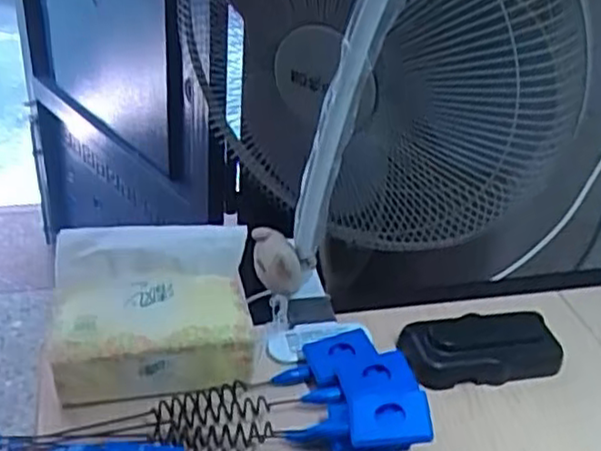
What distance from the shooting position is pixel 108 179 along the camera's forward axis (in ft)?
4.618

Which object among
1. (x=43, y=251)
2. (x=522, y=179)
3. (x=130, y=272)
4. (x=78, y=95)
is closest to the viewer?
(x=130, y=272)

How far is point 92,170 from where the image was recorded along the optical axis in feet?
4.691

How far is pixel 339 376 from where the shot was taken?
1.465 feet

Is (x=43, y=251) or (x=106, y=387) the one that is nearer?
(x=106, y=387)

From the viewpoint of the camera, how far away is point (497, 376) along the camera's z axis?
471 mm

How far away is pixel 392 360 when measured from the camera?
44.9cm

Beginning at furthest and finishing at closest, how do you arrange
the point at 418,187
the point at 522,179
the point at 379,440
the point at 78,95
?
the point at 78,95, the point at 418,187, the point at 522,179, the point at 379,440

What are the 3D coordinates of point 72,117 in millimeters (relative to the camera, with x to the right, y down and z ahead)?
(-420, -198, 1310)

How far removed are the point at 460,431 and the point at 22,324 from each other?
1.230 meters

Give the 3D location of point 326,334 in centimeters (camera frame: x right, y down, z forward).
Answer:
(1.8, 7.4, 48.8)

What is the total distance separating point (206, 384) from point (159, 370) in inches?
1.25

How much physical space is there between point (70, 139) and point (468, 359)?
43.84 inches

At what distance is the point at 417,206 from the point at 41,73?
837 mm

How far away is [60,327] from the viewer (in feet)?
1.357

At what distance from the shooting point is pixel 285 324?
0.503 metres

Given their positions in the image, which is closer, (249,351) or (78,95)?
(249,351)

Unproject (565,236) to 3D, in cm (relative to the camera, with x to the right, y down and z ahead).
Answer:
(30.1, 1.3, 81.6)

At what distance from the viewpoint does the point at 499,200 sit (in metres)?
0.754

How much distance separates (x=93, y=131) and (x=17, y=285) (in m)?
0.484

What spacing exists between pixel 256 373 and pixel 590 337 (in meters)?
0.248

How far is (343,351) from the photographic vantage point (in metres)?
0.470

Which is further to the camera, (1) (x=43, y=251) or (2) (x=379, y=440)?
(1) (x=43, y=251)
